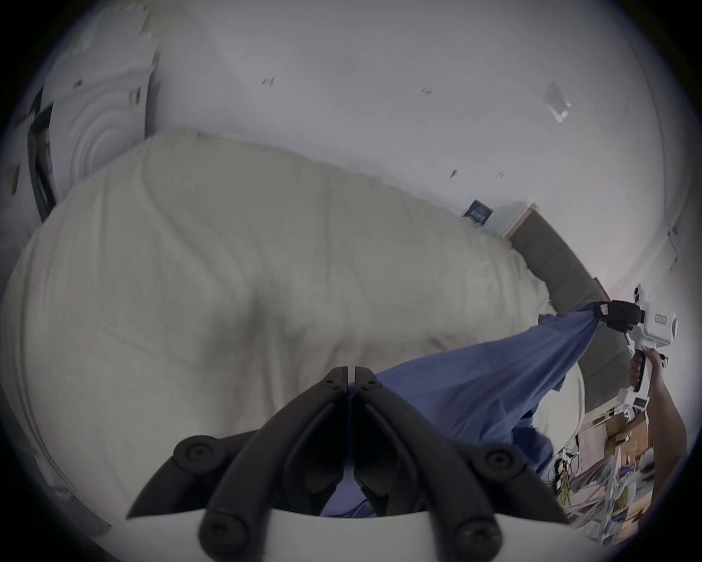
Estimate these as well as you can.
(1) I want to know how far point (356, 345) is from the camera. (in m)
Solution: 0.318 metres
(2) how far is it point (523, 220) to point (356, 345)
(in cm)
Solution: 136.0 centimetres
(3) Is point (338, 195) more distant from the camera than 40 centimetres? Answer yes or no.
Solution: Yes
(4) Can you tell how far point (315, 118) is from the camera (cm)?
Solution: 73.9 centimetres
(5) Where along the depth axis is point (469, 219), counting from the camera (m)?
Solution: 1.053 metres
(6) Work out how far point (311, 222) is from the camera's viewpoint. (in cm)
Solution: 47.1 centimetres
